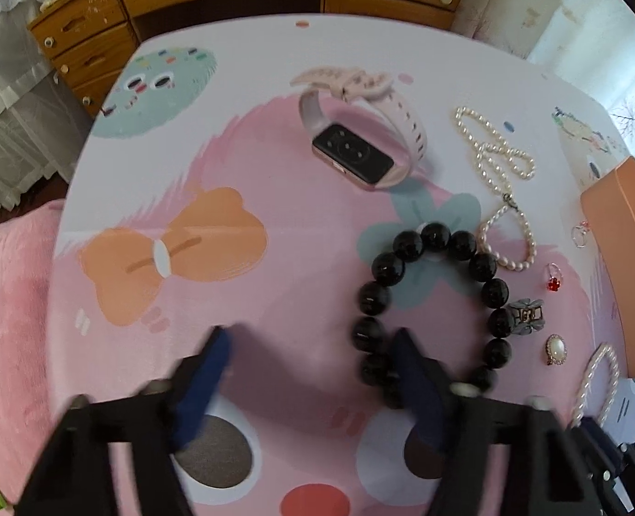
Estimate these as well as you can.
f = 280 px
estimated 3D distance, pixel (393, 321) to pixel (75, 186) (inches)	8.7
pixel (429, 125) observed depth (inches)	6.3
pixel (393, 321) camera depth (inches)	4.9
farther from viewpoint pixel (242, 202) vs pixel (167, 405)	pixel (242, 202)
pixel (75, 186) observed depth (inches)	5.5
